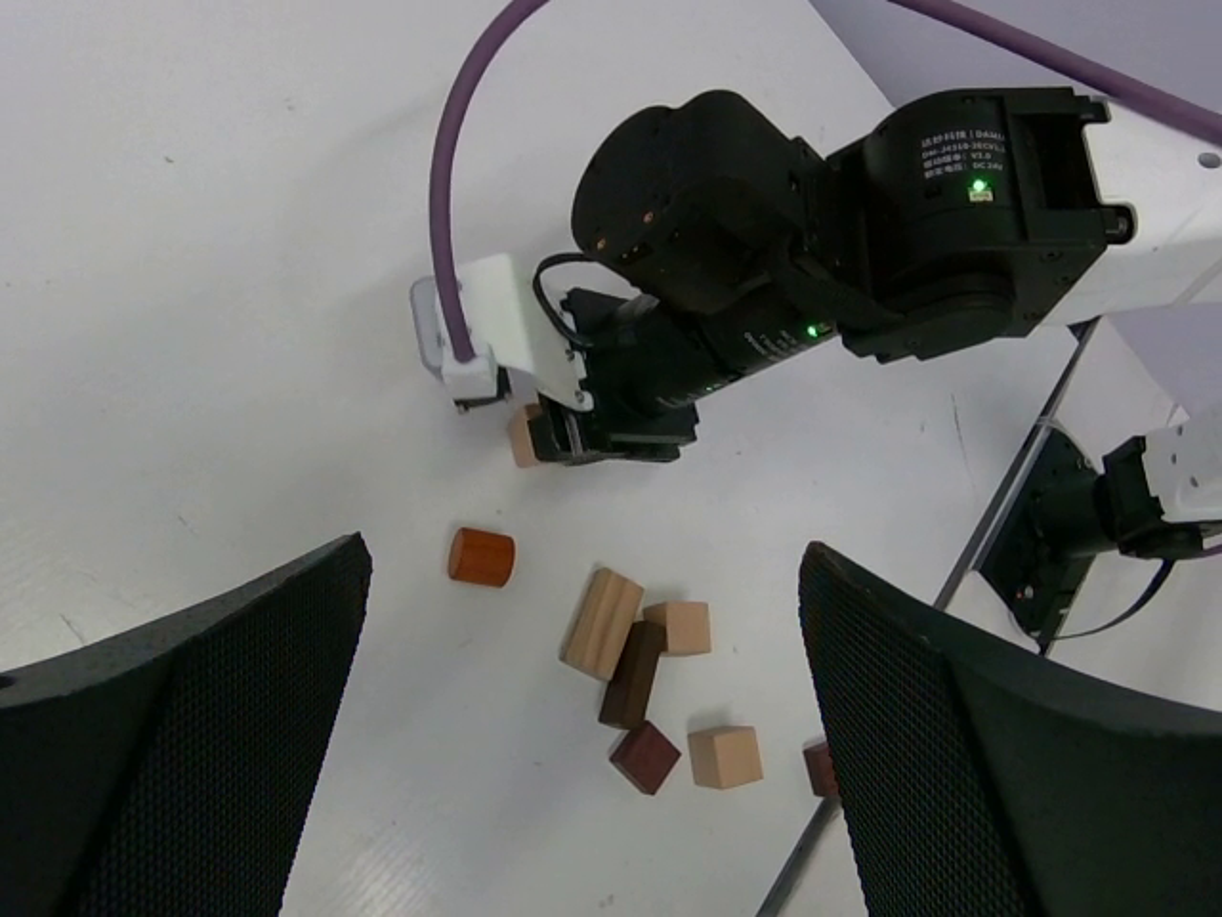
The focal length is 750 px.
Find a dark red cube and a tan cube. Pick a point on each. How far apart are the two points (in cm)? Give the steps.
Dark red cube: at (646, 755), depth ≈ 42.5 cm
Tan cube: at (722, 755), depth ≈ 42.9 cm
Offset across the image ≈ 4.4 cm
Depth offset = 42.9 - 42.5 = 0.4 cm
Straight-line distance = √(offset across the image² + depth offset²) = √(4.4² + 0.4²) = 4.4 cm
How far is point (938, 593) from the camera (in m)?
0.577
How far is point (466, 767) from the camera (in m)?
0.394
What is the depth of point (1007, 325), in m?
0.253
